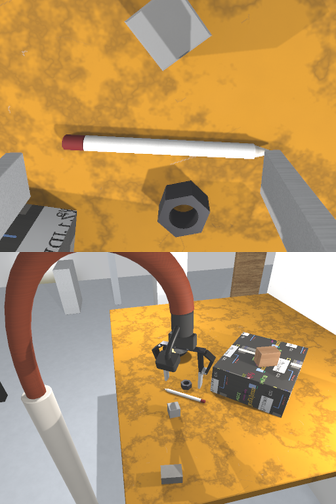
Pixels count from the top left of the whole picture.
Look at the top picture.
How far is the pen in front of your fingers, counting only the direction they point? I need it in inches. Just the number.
2.8
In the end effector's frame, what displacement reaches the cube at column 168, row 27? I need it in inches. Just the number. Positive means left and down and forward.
[-0.4, -2.1, 1.9]
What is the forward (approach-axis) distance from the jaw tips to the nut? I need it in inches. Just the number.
2.9
